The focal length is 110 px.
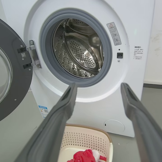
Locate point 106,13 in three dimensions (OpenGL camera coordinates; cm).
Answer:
(8.5, 23.3, -36.8)

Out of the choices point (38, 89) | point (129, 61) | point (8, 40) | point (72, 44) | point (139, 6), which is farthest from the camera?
point (72, 44)

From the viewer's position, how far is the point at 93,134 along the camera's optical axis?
54.9 centimetres

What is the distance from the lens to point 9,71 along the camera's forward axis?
0.503m

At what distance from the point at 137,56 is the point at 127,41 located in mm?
63

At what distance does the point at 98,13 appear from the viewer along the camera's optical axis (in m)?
0.380

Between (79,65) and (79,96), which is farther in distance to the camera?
(79,65)

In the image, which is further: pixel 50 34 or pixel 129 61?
pixel 50 34

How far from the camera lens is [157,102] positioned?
31.92 inches

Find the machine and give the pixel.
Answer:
(133,33)

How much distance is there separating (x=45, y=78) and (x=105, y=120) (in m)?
0.397

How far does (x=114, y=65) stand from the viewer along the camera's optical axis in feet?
1.456

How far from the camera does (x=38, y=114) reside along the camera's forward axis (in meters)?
0.919

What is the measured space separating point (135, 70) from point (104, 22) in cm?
20.8

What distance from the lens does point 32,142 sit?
0.063m

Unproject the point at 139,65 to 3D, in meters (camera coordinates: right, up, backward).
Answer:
(0.212, 0.058, -0.385)

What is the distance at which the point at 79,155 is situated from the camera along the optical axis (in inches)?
20.52

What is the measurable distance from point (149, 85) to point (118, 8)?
87.7 cm
